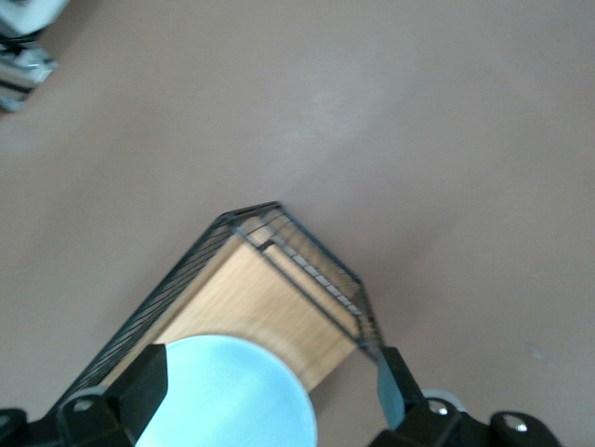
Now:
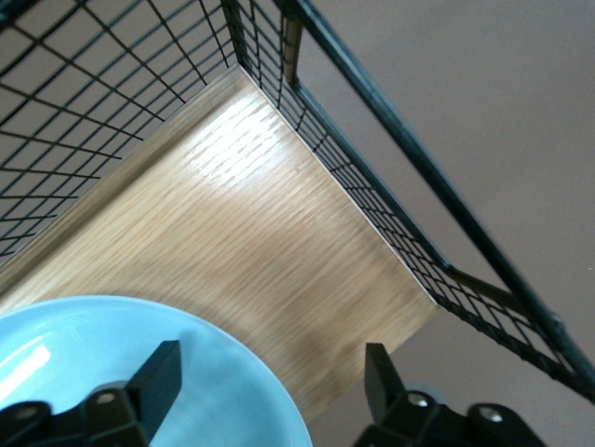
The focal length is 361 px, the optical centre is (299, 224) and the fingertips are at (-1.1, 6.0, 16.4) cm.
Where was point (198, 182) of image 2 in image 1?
[239, 278]
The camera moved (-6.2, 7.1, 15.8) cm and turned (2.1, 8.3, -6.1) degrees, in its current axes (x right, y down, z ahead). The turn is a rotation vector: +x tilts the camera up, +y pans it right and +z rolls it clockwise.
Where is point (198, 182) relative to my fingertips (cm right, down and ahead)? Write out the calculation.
Same point in image 1: (239, 278)
Lens distortion: small
Without the rotation = (239, 278) rotated by (-2.1, -8.3, 6.1) degrees = (177, 284)
Shift in y = 284 - 182 = 102 px
Pixels from centre = 284 - 224 = 60 px
Depth = (focal length × move down - pixels from centre × move ahead) / shift = (361 × 7.1 - 60 × 15.8) / 102 = (2563.1 - 948) / 102 = 1615.1 / 102 = 15.8 cm
Right of the camera = (x - centre x) × depth / focal length = (198 - 299) × 15.8 / 361 = -4.4 cm
Down from the camera = (y - centre y) × depth / focal length = (182 - 224) × 15.8 / 361 = -1.8 cm
Offset = (right, down, depth) - fingertips = (-4.4, -1.8, 15.8) - (-1.1, 6.0, 16.4) = (-3.3, -7.8, -0.6) cm
Would the fingertips close on that exact spot? no
